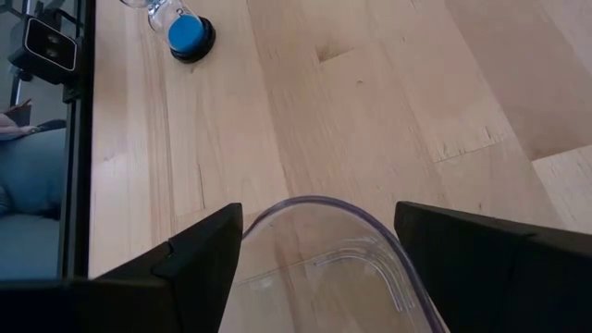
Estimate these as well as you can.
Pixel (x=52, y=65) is 3.4 centimeters above the work surface.
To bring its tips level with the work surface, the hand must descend 8.6 centimeters.
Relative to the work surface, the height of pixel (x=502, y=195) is 0.0 centimeters.
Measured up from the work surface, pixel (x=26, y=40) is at 5.7 centimeters.
